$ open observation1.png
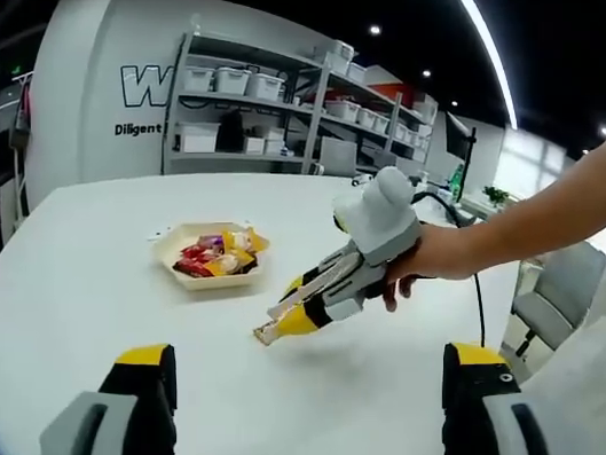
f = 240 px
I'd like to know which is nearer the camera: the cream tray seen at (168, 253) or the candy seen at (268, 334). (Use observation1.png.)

The candy.

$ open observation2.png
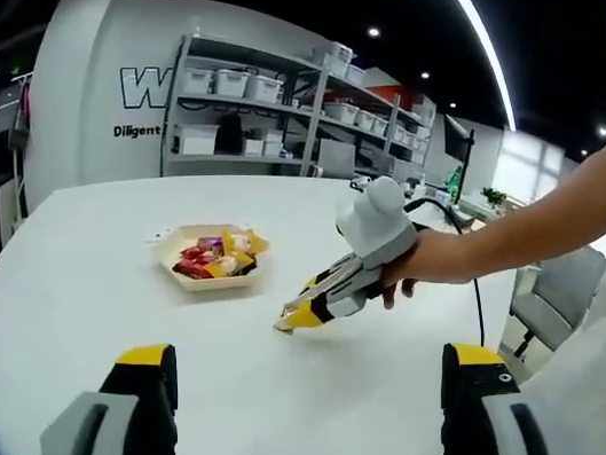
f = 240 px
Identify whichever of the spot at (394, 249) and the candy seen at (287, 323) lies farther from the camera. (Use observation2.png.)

The candy seen at (287, 323).

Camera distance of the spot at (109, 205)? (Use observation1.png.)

55.3 centimeters.

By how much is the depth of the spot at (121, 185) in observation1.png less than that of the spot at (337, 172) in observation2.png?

208.8 centimeters.

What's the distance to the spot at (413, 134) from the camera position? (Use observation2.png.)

396.5 centimeters.

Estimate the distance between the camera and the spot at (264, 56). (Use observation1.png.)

208.3 centimeters.

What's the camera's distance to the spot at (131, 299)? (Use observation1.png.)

27.7 centimeters.

